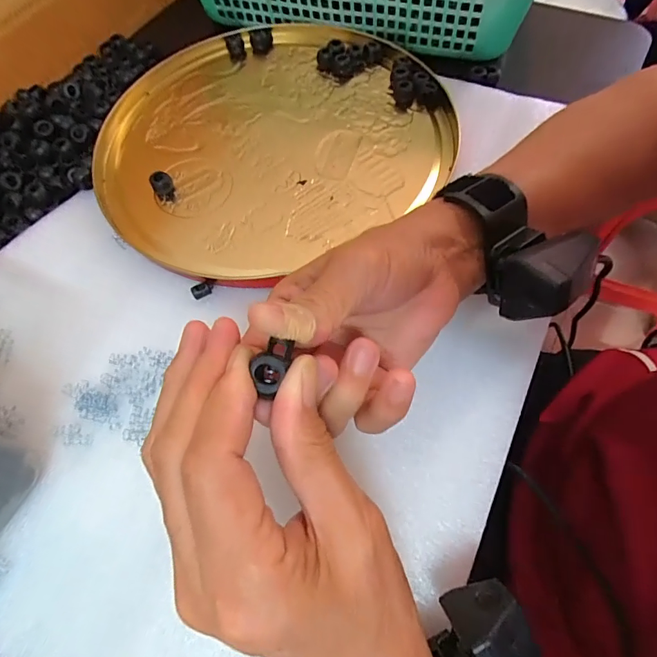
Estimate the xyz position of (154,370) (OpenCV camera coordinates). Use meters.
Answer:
(-0.112, 0.027, 0.276)

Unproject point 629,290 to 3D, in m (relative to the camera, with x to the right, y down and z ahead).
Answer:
(0.707, -0.090, 1.005)

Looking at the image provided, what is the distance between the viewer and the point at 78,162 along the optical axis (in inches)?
14.28

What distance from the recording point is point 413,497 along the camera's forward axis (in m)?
0.237

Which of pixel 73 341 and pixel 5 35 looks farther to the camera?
pixel 5 35

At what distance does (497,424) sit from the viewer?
0.251 m

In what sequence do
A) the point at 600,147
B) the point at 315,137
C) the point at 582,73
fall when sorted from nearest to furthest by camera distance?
the point at 600,147, the point at 315,137, the point at 582,73

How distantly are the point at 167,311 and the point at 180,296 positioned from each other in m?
0.014

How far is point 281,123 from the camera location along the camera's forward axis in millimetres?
377

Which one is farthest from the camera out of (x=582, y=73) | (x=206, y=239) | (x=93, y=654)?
(x=582, y=73)

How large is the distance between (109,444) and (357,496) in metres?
0.177

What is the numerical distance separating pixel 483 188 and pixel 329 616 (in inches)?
8.24

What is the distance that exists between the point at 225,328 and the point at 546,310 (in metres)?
0.150

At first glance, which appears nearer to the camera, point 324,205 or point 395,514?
point 395,514

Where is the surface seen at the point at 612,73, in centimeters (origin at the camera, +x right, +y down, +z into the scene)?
(34.0, -30.6, 51.3)

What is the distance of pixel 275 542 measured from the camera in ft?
0.417

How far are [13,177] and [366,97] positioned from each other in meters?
0.309

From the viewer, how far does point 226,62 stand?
43.1 cm

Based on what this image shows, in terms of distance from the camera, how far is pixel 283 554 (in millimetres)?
127

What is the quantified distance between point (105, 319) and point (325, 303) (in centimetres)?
19.8

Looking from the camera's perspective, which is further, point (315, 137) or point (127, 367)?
point (315, 137)

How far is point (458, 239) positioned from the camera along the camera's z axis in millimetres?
225

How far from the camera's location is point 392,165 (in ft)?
1.125
